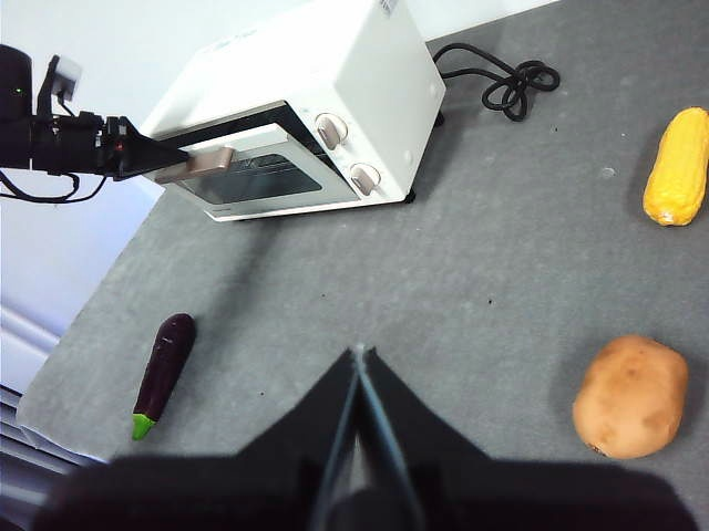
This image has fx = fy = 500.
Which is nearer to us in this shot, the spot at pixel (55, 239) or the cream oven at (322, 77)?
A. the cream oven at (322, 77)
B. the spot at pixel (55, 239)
A.
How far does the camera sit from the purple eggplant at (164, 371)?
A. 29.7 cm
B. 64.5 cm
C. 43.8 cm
B.
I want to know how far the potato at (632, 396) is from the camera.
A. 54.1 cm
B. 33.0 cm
B.
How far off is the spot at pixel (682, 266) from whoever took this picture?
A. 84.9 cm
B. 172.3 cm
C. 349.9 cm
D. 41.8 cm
D.
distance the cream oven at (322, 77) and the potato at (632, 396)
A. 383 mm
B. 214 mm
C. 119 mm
A.
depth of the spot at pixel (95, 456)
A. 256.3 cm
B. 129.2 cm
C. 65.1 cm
C.
